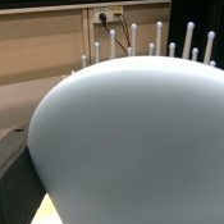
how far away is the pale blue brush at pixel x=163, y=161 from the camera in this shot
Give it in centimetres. 7.0 cm
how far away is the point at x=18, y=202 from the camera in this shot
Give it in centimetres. 7.7 cm
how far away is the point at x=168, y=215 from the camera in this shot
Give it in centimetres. 7.4 cm
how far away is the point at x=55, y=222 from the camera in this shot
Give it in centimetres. 29.7 cm
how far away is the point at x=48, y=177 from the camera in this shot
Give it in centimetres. 8.2 cm
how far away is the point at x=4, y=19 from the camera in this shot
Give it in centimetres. 139.3 cm
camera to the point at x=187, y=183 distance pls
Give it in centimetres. 7.0 cm
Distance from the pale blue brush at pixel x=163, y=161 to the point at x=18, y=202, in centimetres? 4.1 cm
